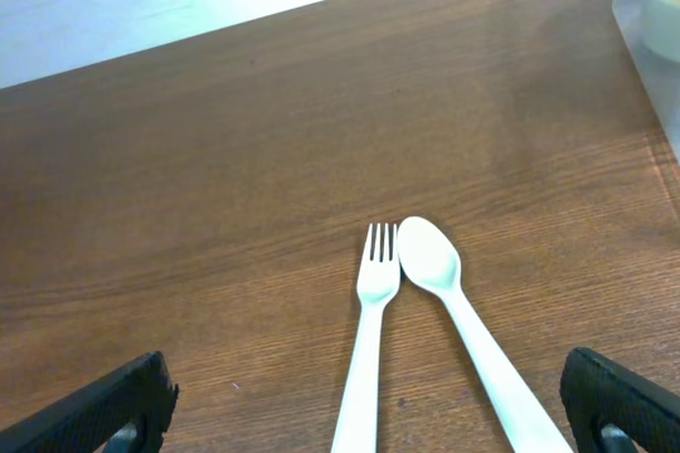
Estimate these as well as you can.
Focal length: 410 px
Query: Check whether the fork sits less than 26cm away from the jaw tips. Reply YES or NO.
Result: YES
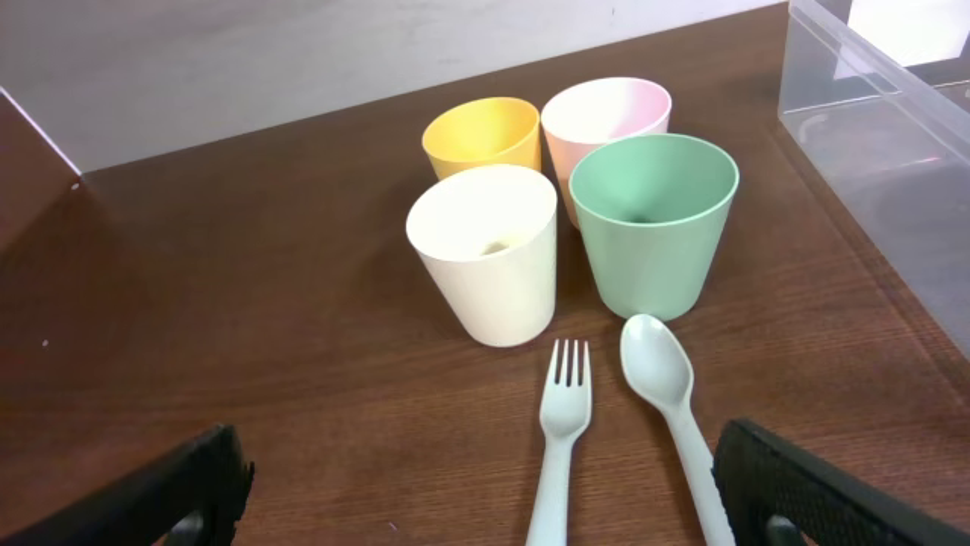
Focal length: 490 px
Query: Check whether the yellow bowl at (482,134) sits less than 70cm away from the jaw tips. Reply YES or NO.
Result: YES
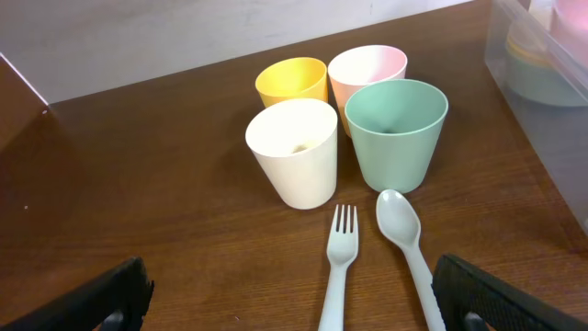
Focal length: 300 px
Query: Check whether the fork sits less than 10cm away from the jaw tips. Reply YES or NO.
Result: NO
